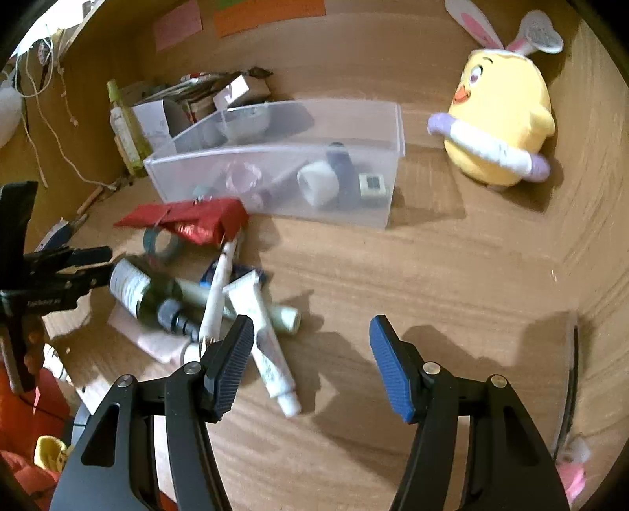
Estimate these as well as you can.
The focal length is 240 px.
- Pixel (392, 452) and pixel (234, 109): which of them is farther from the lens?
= pixel (234, 109)
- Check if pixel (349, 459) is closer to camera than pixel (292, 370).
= yes
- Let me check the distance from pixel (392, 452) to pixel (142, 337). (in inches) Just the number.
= 7.1
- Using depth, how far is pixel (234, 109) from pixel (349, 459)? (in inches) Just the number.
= 15.8
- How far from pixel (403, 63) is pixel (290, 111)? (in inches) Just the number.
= 7.5
